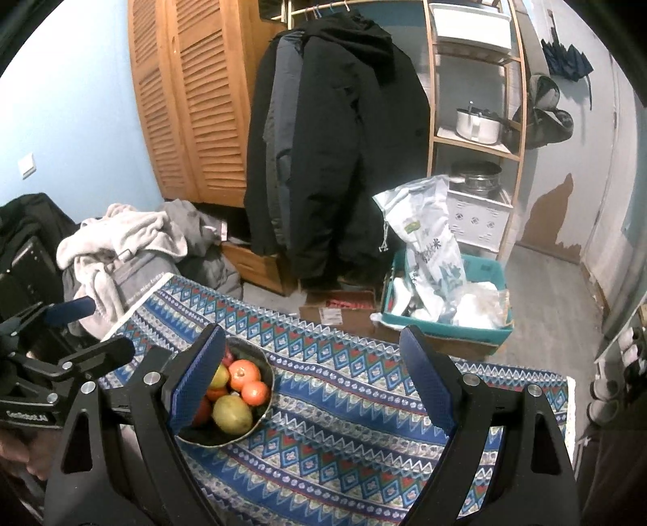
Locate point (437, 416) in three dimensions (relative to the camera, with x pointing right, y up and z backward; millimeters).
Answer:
(43, -54, -67)

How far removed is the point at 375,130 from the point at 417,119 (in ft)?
0.79

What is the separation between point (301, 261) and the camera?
706mm

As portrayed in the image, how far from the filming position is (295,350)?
0.49 m

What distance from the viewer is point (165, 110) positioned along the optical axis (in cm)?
78.2

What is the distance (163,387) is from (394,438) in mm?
414

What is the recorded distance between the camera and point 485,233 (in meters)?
0.63

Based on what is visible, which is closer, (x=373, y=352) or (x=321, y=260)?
(x=373, y=352)

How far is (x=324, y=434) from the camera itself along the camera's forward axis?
343 mm

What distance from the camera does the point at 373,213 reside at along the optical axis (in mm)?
627

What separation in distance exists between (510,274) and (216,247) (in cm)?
156.2

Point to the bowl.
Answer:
[265,410]

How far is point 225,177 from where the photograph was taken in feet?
2.80

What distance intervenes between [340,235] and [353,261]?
0.09 meters

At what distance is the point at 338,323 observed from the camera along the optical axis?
82.5 cm

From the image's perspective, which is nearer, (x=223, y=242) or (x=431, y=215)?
(x=431, y=215)

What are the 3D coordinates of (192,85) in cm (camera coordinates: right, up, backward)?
(-43.4, 63.5, -65.4)

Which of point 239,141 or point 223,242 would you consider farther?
point 223,242
